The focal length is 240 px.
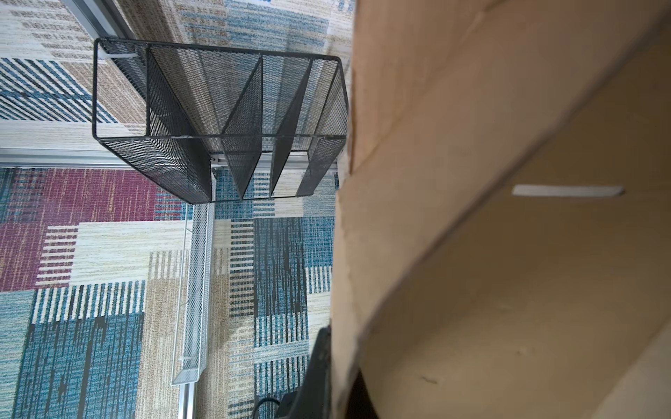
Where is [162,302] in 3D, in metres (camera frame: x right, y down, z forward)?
(-0.422, 0.224, 0.588)

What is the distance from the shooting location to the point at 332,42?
37.9cm

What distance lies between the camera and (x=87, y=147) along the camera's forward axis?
58.3cm

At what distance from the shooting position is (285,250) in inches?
27.07

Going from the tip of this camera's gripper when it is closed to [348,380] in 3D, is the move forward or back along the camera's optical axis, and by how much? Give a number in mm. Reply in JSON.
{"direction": "back", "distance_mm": 29}

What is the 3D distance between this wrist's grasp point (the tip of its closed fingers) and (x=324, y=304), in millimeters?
620

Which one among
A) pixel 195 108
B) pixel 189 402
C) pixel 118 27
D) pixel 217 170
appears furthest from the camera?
pixel 217 170

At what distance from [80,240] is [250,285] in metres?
0.420

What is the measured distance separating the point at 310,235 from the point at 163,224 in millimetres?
395

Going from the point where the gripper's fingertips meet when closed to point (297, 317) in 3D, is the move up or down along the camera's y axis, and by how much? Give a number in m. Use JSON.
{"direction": "down", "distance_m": 0.238}

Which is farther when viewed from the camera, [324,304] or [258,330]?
[324,304]

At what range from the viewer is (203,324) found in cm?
56.1

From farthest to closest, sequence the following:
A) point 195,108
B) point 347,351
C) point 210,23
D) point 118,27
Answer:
point 195,108, point 210,23, point 118,27, point 347,351

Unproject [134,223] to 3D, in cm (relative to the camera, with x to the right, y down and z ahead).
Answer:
(-51.4, 4.3, 61.4)

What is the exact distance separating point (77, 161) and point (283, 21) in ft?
2.112

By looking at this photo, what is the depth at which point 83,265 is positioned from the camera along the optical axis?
56.8cm

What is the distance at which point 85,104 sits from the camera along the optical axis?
1.467 feet

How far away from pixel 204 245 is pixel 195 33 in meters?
0.445

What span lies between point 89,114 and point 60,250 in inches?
13.05

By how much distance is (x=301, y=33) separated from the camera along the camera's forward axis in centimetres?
36.4

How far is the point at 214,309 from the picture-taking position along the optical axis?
0.615 meters

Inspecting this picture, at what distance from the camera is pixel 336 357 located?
0.073 meters

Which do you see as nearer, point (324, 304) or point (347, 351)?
point (347, 351)

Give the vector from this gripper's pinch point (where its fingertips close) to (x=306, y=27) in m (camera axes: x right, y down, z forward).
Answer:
(-0.038, -0.304, 0.262)

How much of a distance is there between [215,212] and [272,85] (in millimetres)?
390

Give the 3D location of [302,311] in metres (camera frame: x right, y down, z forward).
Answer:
(-0.082, 0.274, 0.660)

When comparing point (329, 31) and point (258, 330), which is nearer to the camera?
point (329, 31)
